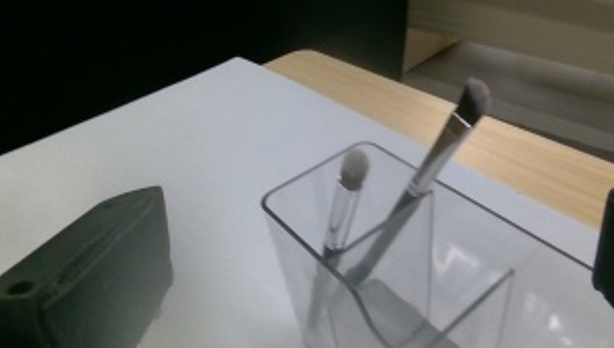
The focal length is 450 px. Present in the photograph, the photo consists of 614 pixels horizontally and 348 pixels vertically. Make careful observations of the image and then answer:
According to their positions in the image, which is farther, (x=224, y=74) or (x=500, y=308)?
(x=224, y=74)

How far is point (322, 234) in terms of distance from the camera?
0.674 ft

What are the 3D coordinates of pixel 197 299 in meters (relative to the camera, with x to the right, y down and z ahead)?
(-0.066, 0.077, 0.278)

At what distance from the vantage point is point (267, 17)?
3.156 feet

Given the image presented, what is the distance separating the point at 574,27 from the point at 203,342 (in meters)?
1.362

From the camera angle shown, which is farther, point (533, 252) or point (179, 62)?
point (179, 62)

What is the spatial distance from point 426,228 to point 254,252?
145mm

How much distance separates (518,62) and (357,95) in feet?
5.240

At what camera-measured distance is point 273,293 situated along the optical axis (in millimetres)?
272

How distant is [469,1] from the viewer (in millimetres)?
1408

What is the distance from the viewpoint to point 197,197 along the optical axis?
358 mm

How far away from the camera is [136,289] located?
0.079m

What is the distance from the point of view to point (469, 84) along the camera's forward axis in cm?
14.9

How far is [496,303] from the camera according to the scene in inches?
6.34

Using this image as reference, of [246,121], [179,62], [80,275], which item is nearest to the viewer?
[80,275]

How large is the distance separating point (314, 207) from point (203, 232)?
14.9cm

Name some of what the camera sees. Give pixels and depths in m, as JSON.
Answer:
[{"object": "short brush", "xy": [348, 199], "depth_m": 0.134}, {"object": "long brush", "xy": [434, 168], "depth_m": 0.170}]

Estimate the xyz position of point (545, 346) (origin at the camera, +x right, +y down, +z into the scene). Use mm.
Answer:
(89, 64, 158)
